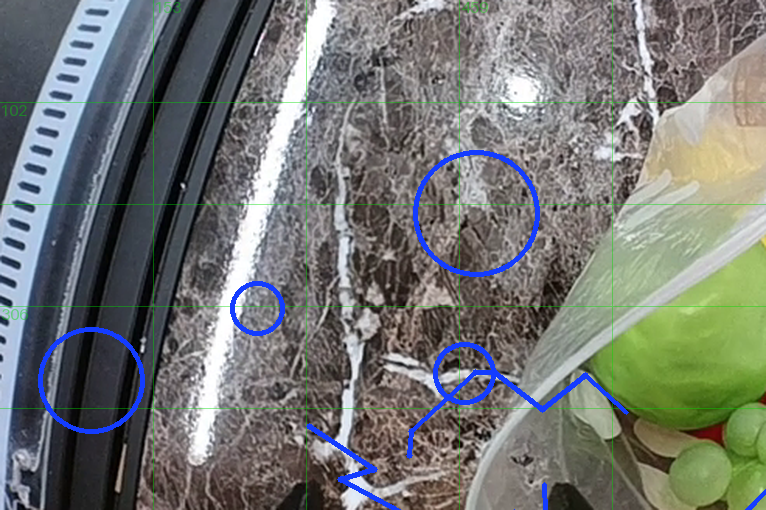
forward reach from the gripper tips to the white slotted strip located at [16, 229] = 6.0 inches
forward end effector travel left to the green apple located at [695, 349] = 2.2 inches
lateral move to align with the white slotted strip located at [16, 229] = left 9.3 inches
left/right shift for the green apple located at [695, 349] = right 3.1 inches
